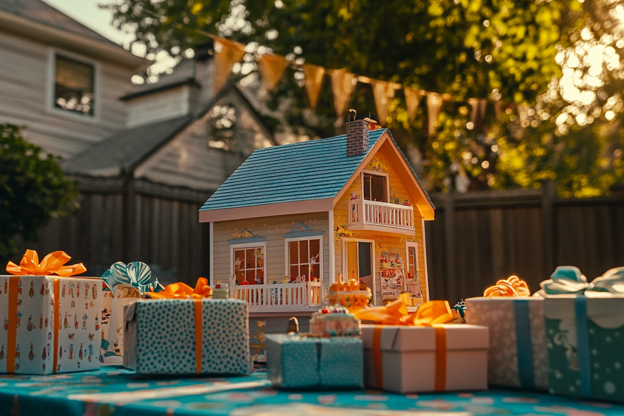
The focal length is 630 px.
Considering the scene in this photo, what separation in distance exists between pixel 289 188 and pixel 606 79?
17.0 metres

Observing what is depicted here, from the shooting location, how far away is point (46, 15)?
1489 centimetres

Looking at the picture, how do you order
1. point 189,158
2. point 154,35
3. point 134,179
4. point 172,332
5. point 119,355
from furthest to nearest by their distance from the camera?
1. point 154,35
2. point 189,158
3. point 134,179
4. point 119,355
5. point 172,332

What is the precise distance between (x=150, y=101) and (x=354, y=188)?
15.3 metres

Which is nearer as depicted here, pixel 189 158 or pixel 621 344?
pixel 621 344

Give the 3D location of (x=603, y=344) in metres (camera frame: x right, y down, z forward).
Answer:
(0.68, 0.32, 1.48)

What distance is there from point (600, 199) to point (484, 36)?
3.15m

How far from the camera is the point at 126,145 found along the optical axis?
1468 centimetres

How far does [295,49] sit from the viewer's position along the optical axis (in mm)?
13715

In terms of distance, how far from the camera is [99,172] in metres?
13.5

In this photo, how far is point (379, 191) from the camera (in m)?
2.75

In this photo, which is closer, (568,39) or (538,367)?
(538,367)

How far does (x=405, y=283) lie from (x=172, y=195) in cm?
842

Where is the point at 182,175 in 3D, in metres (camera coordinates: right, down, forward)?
(-3.07, -0.77, 14.81)

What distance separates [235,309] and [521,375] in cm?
83

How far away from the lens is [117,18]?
2228cm

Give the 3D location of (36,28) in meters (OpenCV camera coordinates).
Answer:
(-6.10, -3.97, 13.72)

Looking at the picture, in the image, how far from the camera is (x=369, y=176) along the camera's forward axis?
2727mm

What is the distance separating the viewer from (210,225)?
2.87 metres

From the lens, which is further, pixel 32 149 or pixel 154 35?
pixel 154 35

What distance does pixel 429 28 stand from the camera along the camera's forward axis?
10053 mm

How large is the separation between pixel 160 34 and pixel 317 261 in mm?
18338

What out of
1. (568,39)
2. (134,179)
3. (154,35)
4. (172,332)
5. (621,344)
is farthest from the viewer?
(154,35)
